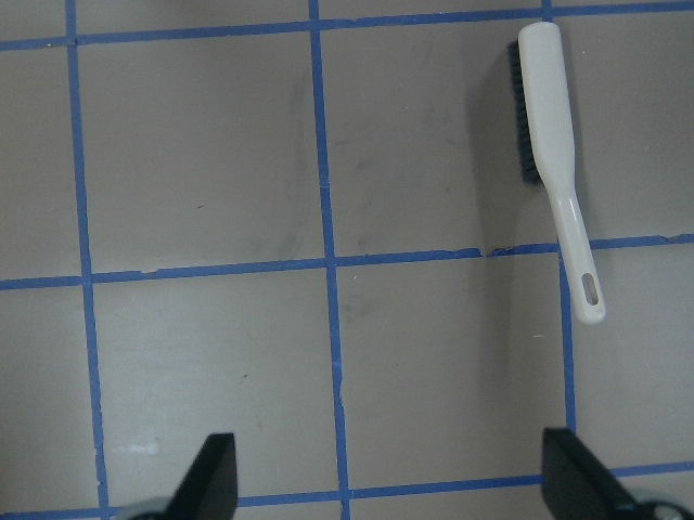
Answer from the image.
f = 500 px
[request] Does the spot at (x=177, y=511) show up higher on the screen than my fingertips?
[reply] No.
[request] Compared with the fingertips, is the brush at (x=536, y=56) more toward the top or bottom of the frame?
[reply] Top.
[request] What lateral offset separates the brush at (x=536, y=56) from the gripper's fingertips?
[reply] Right 15.8 centimeters.
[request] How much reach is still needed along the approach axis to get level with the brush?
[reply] 31.8 centimeters.
